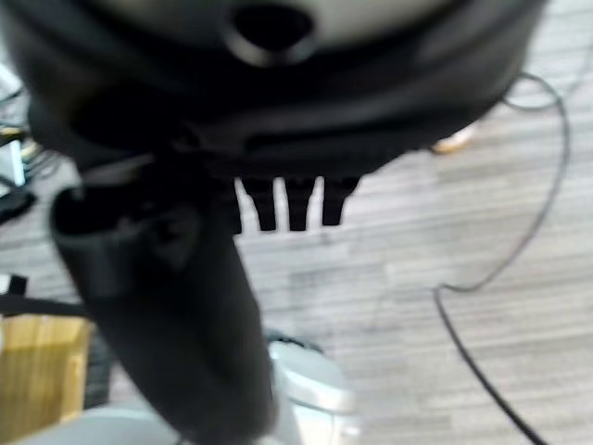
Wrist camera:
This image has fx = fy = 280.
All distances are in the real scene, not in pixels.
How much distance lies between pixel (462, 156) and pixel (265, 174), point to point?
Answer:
That's roughly 27.0 in.
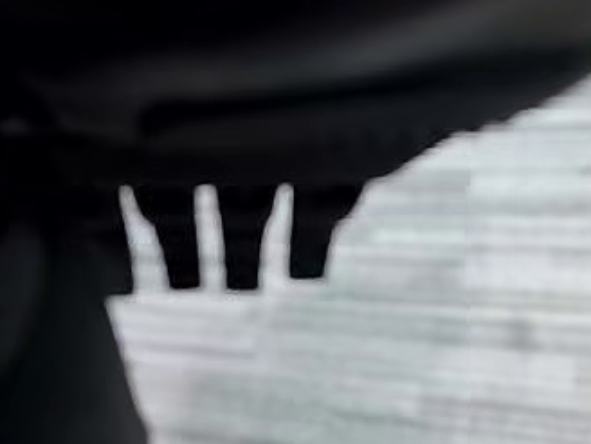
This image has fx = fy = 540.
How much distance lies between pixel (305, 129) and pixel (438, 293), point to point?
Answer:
That's roughly 22.1 in.
